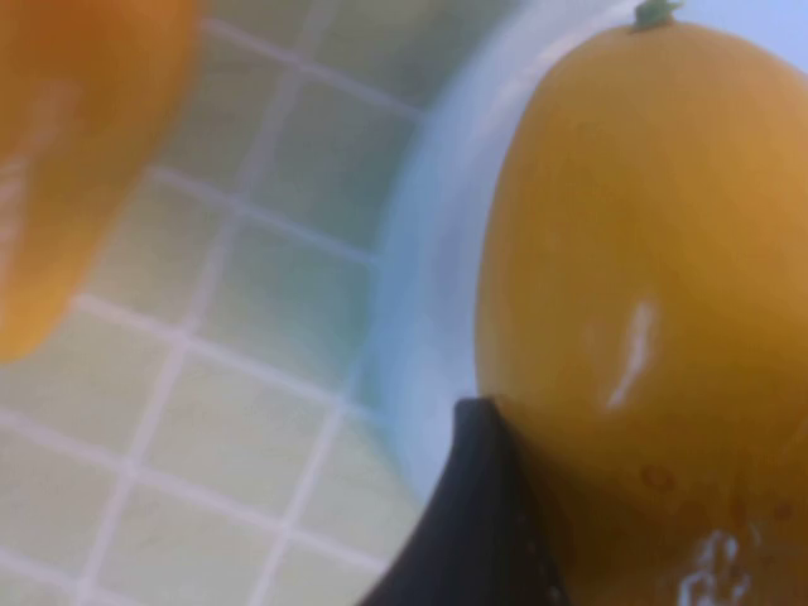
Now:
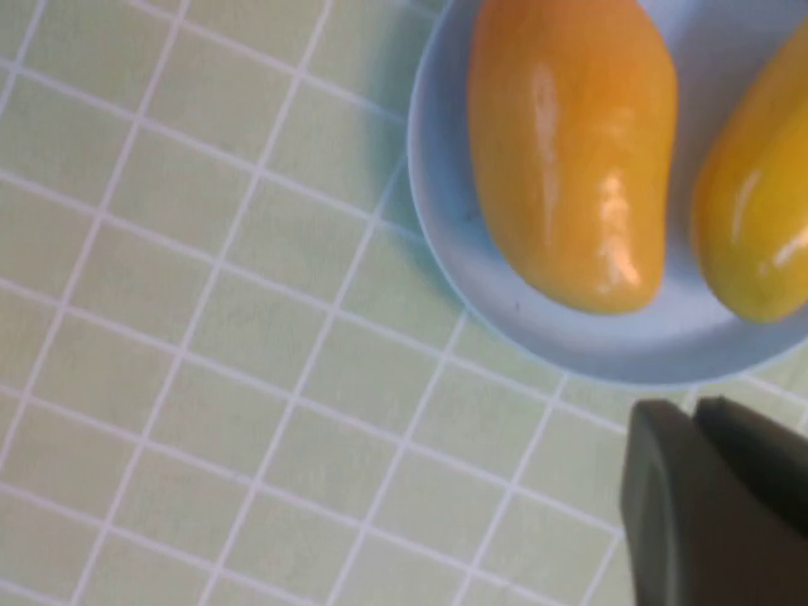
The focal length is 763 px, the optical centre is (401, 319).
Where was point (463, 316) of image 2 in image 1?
hidden
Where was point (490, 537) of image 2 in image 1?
out of view
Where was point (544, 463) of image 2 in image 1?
out of view
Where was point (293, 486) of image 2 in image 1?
out of view
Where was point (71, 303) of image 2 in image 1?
out of view
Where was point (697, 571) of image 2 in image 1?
on the gripper
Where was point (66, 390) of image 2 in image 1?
out of view
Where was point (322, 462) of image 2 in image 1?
out of view
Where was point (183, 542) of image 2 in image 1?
out of view
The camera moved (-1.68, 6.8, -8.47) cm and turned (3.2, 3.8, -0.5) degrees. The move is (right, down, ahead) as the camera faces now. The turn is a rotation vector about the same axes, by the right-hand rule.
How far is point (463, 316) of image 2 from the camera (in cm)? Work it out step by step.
Match in image 1: hidden, so can't triangulate
Estimated depth ≈ 30.8 cm
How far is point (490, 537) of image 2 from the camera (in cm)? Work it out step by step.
Match in image 1: out of view, so can't triangulate
Estimated depth ≈ 32.2 cm
